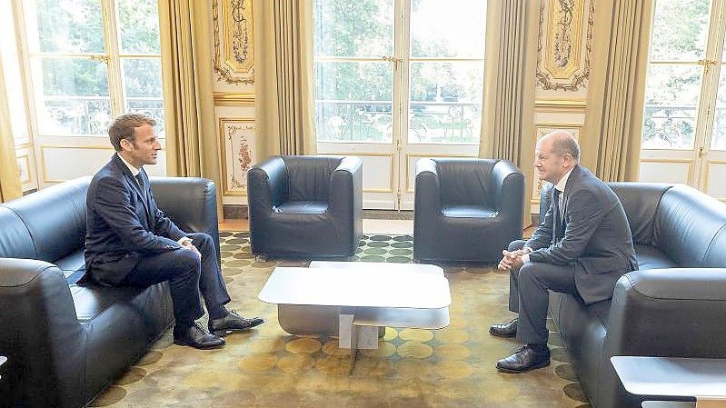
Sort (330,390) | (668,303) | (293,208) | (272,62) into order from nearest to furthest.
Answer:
1. (668,303)
2. (330,390)
3. (293,208)
4. (272,62)

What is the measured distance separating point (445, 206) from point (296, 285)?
67.2 inches

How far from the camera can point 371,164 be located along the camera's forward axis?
17.8 feet

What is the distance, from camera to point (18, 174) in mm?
5258

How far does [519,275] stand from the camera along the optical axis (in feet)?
8.96

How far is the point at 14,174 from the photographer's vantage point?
205 inches

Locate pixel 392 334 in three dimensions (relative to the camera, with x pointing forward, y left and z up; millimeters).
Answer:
(3090, -152, -685)

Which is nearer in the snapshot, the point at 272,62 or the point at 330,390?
the point at 330,390

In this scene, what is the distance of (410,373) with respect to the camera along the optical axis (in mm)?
2682

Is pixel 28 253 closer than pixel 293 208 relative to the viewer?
Yes

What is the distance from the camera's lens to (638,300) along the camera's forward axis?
1973mm

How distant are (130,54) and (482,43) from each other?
10.5ft

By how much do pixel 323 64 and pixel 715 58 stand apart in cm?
332

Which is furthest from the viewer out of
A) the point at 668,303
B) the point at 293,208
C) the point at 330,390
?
the point at 293,208

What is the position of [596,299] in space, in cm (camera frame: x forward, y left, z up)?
(253, -100, -41)

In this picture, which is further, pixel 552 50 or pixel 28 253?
pixel 552 50

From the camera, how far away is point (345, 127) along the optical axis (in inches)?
212

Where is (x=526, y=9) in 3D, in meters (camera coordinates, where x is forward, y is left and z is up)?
(4.71, -1.31, 1.55)

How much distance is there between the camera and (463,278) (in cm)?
388

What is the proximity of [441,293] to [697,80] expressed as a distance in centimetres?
368

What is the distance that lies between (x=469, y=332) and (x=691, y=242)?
117cm

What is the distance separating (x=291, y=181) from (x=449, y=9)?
2.09 meters

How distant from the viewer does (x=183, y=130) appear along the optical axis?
5121 mm
